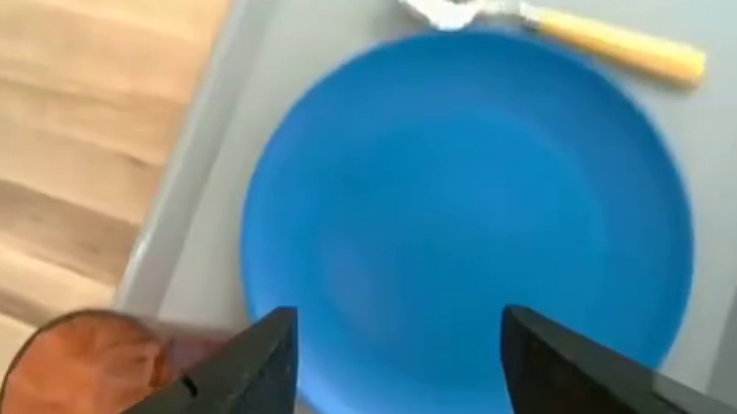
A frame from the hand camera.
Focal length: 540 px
Prompt: depth check: the surface at (144, 136) vs the surface at (562, 349), which is farther
Response: The surface at (144, 136)

Prompt: Compared to the surface at (681, 151), how much farther from the lens is the surface at (179, 0)?
Response: 2.8 inches

Prompt: When you look at this photo, can you tell me which of the two, the surface at (107, 403) or the surface at (152, 282), is positioned farther away from the camera that took it?
Response: The surface at (152, 282)

Prompt: please estimate depth for the surface at (32, 189)
Response: 14.9 inches

